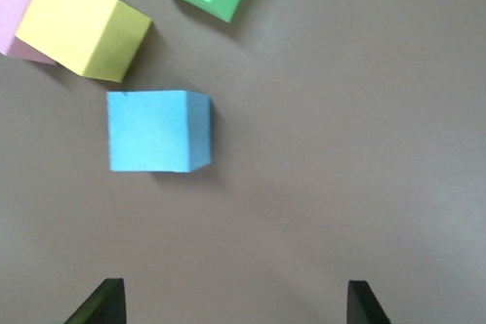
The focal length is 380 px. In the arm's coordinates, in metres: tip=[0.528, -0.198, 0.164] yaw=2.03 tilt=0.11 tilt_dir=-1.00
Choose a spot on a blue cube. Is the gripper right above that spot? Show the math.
Blue cube: at (159, 131)
Where the gripper would land: (269, 209)
Error right in the image ≈ -0.073 m
Error up in the image ≈ 0.072 m
Image right, in the arm's axes = (cos(yaw), sin(yaw)) = (cos(2.03), sin(2.03)) = (-0.443, 0.896)
Image up, in the arm's axes = (-sin(yaw), cos(yaw)) = (-0.896, -0.443)
Move = error right · image right + error up · image up = -0.073 · (-0.443, 0.896) + 0.072 · (-0.896, -0.443) = (-0.032, -0.097) m
Target = tip + move = (0.528, -0.198) + (-0.032, -0.097) = (0.496, -0.295) m
Length of the move = √((-0.032)² + (-0.097)²) = 0.102 m
Lined up (within 0.02 m)? 0.102 ≥ 0.02, so no
